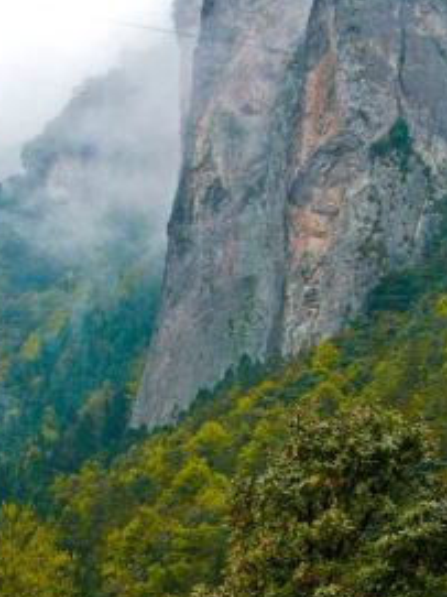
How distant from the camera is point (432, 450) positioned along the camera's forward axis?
50.5 feet

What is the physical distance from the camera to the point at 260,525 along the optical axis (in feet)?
50.5

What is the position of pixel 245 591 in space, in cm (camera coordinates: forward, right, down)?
(1510, 26, 344)

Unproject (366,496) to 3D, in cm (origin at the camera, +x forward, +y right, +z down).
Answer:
(1505, 165, 230)

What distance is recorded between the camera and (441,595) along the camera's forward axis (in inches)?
572

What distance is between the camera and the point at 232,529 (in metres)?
16.3

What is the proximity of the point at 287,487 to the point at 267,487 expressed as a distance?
30 centimetres

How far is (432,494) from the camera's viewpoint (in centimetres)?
1488

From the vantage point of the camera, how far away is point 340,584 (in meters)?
14.4

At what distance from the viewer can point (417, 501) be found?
1482cm

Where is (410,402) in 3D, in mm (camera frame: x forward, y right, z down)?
(73587, 10460, 5854)

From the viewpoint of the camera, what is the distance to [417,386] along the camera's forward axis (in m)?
78.9

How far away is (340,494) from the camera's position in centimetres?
1510
